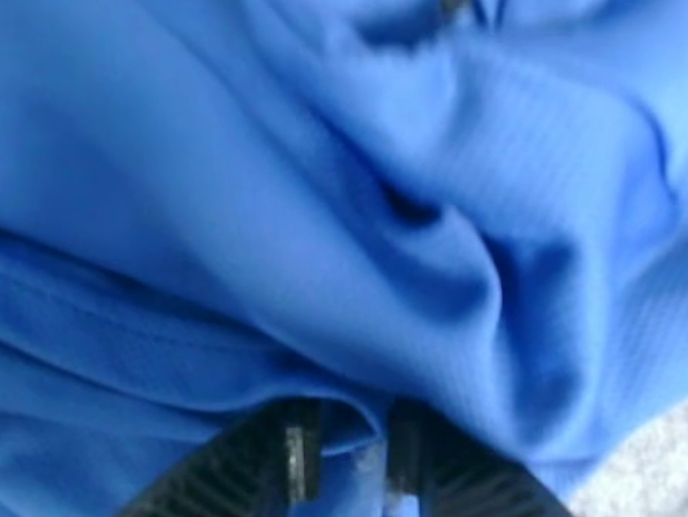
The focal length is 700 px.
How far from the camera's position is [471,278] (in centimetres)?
11.7

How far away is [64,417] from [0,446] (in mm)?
13

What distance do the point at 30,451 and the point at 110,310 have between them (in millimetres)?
31

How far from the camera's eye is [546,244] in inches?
4.54

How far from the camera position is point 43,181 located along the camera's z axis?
130 mm

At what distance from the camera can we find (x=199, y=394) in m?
0.128

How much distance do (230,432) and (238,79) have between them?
0.196ft

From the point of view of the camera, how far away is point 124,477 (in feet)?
0.439

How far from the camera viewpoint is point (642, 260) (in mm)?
123

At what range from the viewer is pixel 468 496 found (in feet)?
0.318

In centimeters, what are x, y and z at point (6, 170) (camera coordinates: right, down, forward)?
(-6.0, -1.6, 13.0)

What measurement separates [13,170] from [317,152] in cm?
5.5

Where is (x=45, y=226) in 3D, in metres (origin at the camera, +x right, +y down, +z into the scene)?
(-0.054, -0.006, 0.131)

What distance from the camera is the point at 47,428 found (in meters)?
0.135

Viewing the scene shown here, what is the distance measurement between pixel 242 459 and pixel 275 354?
0.088ft

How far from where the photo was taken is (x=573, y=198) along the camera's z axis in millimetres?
112

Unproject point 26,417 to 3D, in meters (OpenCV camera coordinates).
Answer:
(-0.059, 0.030, 0.135)

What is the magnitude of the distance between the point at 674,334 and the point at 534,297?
0.025 meters
